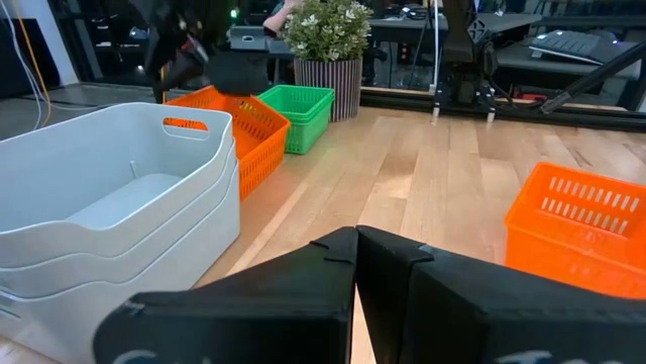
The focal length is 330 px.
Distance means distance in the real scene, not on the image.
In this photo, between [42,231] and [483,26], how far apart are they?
0.701 m

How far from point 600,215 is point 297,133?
0.393 m

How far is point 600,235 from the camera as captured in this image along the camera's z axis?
0.352 meters

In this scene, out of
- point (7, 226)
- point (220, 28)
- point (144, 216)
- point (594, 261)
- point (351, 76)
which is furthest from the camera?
point (351, 76)

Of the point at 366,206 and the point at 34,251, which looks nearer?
the point at 34,251

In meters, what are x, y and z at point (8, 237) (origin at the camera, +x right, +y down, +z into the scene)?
(-0.159, 0.026, 0.162)

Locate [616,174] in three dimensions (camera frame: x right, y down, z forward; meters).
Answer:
(0.429, -0.016, 0.478)

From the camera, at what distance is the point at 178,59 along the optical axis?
0.402m

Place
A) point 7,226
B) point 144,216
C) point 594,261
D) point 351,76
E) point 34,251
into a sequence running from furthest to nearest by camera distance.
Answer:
point 351,76, point 7,226, point 594,261, point 144,216, point 34,251

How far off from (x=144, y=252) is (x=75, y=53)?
3.504 m

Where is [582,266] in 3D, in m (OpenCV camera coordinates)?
(0.197, 0.062, 0.247)

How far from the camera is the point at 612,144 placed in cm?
58.0

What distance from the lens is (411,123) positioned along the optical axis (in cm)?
67.0

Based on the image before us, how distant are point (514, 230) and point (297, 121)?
325 millimetres

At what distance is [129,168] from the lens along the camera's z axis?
1.219 feet

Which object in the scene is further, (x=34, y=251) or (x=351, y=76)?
(x=351, y=76)

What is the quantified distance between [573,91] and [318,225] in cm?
62.4

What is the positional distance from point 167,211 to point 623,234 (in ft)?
1.466

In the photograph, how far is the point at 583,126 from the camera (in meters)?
0.658

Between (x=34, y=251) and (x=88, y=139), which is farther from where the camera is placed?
(x=88, y=139)

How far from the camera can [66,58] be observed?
2850mm

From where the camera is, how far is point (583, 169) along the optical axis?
0.491m

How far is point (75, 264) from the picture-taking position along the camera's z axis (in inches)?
7.18
